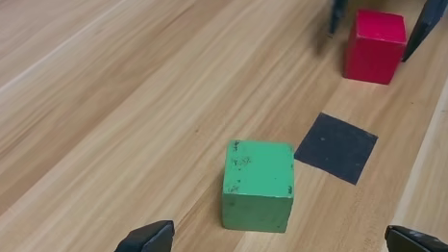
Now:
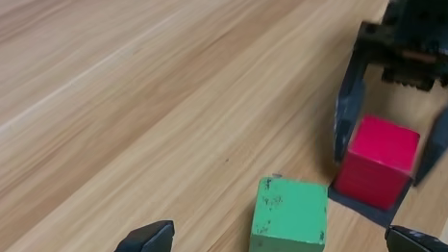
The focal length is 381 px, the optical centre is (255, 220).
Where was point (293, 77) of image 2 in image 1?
[257, 47]
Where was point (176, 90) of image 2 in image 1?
[141, 67]
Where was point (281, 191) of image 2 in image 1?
[249, 152]
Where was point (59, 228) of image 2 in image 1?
[35, 207]
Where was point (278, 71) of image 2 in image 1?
[241, 43]
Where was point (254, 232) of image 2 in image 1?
[225, 191]
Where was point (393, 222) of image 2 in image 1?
[360, 178]
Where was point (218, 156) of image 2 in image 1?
[188, 128]
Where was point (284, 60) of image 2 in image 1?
[246, 31]
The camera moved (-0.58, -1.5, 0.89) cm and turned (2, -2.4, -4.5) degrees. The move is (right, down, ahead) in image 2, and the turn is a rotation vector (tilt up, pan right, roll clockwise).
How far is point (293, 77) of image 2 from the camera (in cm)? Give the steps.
Match in image 1: (257, 47)
Lens distortion: small
Corrected for the turn = (257, 47) rotated by (-2, 2.4, 4.5) degrees = (286, 64)
Parallax in y = 64 - 77 = -13 px
Pixels from centre = 64 - 220 = -156 px
Depth = (focal length × move down - pixels from centre × move ahead) / parallax = (381 × (-1.5) - (-156) × 0.89) / (-13) = (-571.5 - (-138.84)) / (-13) = -432.66 / (-13) = 33.3 cm
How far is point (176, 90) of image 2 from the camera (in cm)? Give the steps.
Match in image 1: (141, 67)
Lens distortion: small
Corrected for the turn = (141, 67) rotated by (-2, 2.4, 4.5) degrees = (171, 76)
Parallax in y = 76 - 90 = -14 px
Pixels from centre = 76 - 220 = -144 px
Depth = (focal length × move down - pixels from centre × move ahead) / parallax = (381 × (-1.5) - (-144) × 0.89) / (-14) = (-571.5 - (-128.16)) / (-14) = -443.34 / (-14) = 31.7 cm
